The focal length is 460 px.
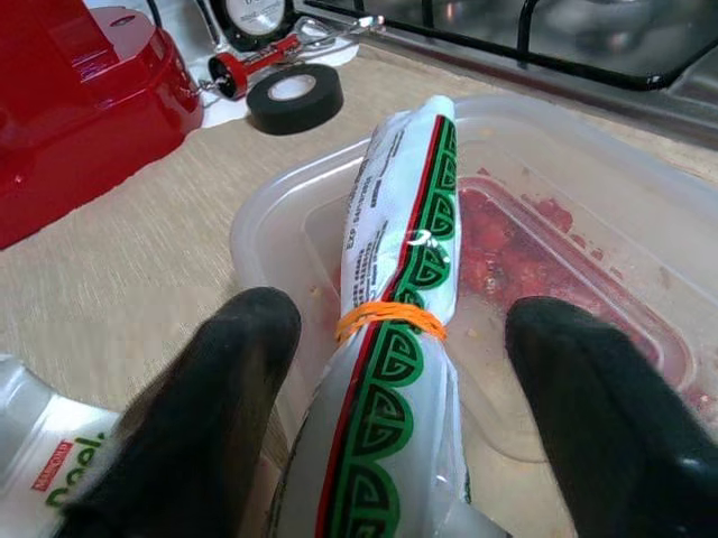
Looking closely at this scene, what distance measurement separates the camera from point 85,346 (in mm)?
235

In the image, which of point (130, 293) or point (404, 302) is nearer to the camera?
point (404, 302)

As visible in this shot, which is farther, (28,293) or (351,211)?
(28,293)

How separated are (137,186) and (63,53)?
0.089m

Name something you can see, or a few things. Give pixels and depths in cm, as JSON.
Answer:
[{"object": "green-and-white wrapped packet", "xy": [387, 409], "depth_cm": 8.6}]

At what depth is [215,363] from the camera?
67 mm

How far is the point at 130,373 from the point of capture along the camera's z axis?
0.718 ft

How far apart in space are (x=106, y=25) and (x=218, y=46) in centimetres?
9.3

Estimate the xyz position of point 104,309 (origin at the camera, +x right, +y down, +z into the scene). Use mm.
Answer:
(-141, 23, 249)

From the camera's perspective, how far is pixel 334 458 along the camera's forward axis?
81mm

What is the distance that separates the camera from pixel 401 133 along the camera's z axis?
14.9 centimetres

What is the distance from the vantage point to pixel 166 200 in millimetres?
301

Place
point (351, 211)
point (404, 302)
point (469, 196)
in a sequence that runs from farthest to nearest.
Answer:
point (469, 196) → point (351, 211) → point (404, 302)

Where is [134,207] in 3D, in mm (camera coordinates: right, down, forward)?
(-152, -41, 303)

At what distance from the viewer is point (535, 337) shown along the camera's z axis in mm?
87

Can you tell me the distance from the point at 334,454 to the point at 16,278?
291mm

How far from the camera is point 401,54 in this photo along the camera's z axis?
0.362 meters

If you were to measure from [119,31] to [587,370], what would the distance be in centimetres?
38.8
